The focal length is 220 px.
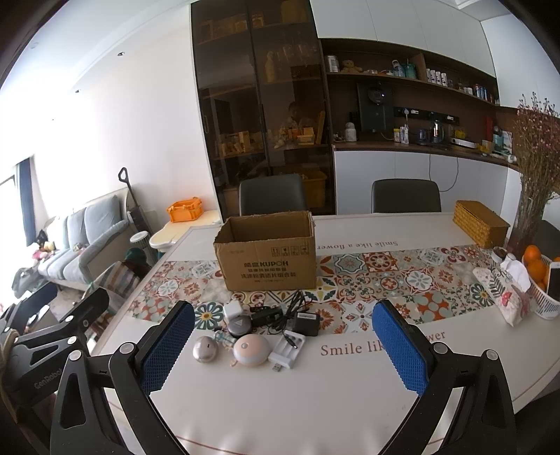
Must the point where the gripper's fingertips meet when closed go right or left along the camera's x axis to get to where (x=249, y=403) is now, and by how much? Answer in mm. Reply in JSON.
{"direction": "left", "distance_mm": 59}

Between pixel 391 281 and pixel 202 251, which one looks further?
pixel 202 251

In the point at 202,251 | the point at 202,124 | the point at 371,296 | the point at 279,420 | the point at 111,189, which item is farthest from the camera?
the point at 111,189

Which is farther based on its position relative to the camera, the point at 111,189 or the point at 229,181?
the point at 111,189

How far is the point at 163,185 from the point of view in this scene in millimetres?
1846

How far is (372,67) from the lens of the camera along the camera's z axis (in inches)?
44.05

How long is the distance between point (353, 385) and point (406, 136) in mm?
1561

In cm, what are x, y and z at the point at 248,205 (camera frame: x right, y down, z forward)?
(-19.9, -20.0, 121.3)

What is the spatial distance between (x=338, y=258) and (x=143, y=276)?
72.5cm

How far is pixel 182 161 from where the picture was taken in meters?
1.720

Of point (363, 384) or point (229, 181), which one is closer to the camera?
point (363, 384)

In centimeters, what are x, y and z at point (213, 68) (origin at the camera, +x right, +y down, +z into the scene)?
(-46.0, -114.2, 103.2)

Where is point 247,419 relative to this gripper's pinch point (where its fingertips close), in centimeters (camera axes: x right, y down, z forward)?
(-5.9, 25.7, 13.1)

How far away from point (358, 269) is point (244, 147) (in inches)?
46.30

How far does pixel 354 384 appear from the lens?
0.976 feet

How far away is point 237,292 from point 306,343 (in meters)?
0.237

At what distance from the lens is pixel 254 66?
3.357 feet

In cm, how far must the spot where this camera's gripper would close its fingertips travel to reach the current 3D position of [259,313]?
34.0

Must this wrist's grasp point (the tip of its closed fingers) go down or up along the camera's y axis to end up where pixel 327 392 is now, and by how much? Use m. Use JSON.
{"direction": "down", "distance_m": 0.219}

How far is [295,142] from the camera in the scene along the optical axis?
4.367ft

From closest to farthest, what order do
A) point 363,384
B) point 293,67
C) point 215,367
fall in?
point 363,384 < point 215,367 < point 293,67

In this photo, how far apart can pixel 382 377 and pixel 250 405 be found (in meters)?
0.234

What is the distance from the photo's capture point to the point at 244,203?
121.2 cm

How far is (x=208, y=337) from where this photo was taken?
40.0 cm

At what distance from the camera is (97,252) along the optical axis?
4.651 feet

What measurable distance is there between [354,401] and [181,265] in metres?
0.666

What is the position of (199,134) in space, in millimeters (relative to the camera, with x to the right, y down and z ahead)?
(-723, -915, 1601)
